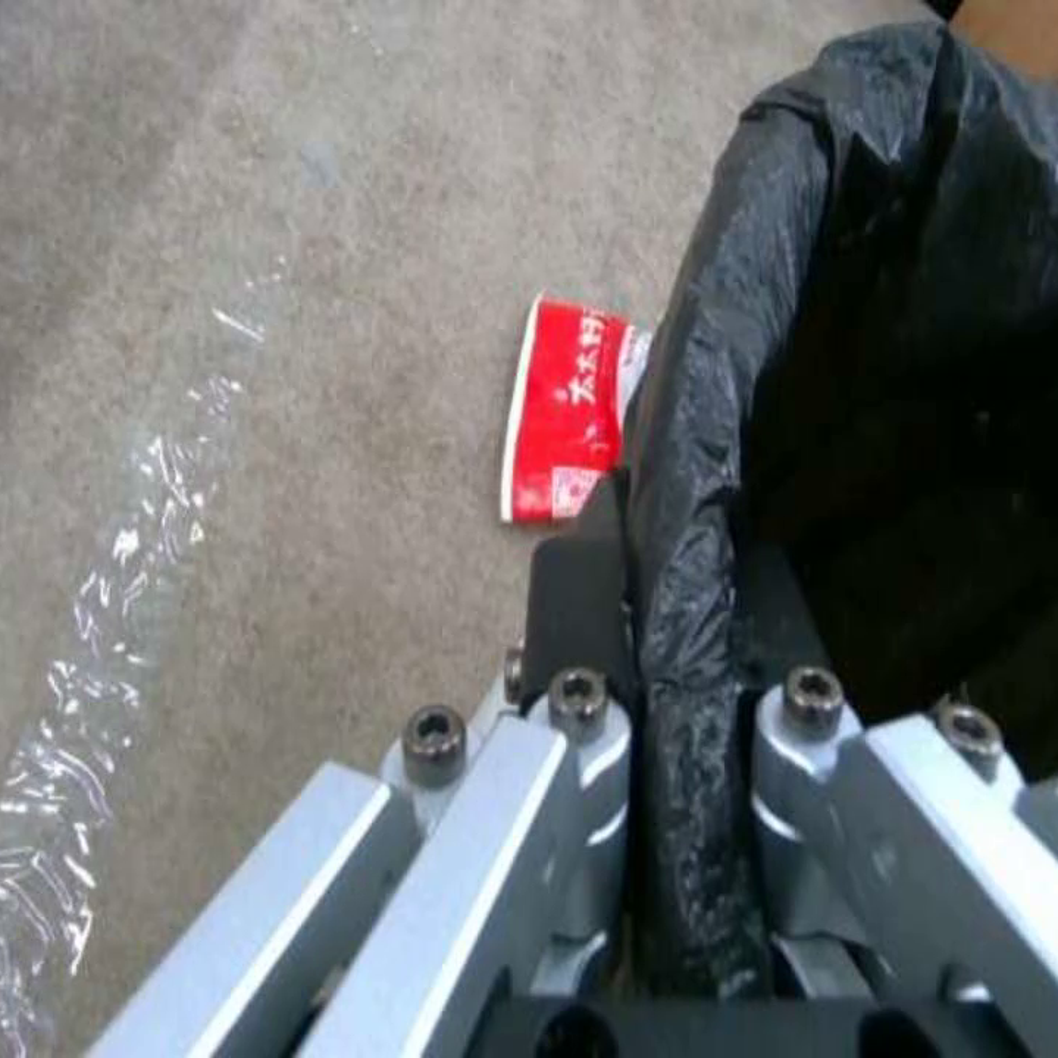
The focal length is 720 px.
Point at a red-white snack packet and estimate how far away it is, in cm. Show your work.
Location: (581, 354)
Edges: (545, 519), (593, 308)
Size in pixels = sqrt((593 - 545)^2 + (519 - 308)^2) = 216 px
Real size: about 14.8 cm
Distance = focal length * real size / size in pixels = 720 * 14.8 / 216 = 49.3 cm
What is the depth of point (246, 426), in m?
0.426
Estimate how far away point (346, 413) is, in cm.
45.7
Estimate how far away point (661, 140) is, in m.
0.746
